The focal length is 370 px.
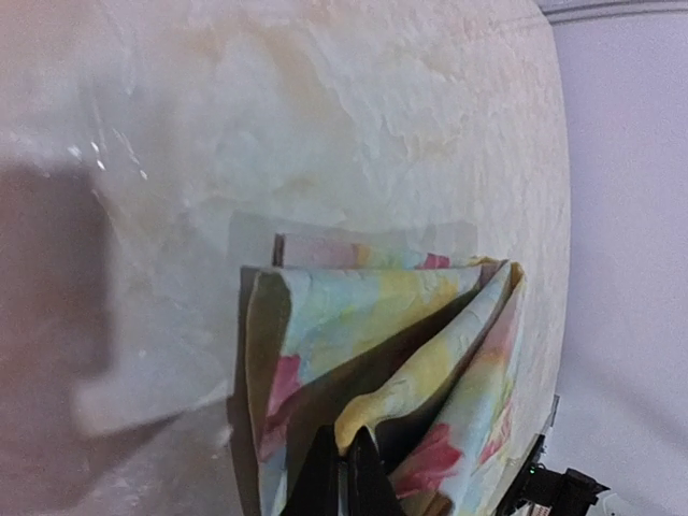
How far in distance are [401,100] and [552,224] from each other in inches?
13.42

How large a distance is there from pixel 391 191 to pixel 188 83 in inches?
3.95

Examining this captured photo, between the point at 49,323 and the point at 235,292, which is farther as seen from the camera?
the point at 235,292

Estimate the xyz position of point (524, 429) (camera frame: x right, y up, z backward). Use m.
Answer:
(0.255, -0.247, -0.426)

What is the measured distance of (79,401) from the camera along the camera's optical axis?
0.251 ft

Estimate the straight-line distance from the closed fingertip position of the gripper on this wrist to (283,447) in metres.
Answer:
0.031

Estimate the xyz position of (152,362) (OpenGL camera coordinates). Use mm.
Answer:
(-54, -32, -92)

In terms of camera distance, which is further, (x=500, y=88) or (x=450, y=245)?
(x=500, y=88)

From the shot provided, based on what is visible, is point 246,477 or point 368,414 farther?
point 246,477

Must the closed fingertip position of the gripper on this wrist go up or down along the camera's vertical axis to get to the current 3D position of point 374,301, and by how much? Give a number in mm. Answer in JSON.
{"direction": "up", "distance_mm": 35}

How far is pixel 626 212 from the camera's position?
0.479 metres

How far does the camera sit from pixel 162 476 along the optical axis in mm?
93

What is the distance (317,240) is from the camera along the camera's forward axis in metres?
0.135

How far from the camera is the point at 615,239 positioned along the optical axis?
1.633ft

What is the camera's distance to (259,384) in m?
0.108

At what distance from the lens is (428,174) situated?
18.6cm

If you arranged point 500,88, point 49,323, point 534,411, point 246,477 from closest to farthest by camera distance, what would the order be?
point 49,323 → point 246,477 → point 500,88 → point 534,411

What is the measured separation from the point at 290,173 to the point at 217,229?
0.033 meters

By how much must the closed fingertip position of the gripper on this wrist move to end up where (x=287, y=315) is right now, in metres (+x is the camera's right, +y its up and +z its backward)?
(-0.016, 0.034, -0.014)

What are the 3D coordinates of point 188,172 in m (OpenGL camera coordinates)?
(-0.044, 0.023, -0.098)

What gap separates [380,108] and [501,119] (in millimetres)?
163

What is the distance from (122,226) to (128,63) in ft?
0.149

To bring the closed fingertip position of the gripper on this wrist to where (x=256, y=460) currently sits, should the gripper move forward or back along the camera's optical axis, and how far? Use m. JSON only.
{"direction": "forward", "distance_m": 0.027}

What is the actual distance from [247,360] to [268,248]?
0.122ft

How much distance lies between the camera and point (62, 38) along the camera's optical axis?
0.065 m

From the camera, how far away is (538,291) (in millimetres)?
376

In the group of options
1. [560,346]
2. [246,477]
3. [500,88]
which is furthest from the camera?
[560,346]
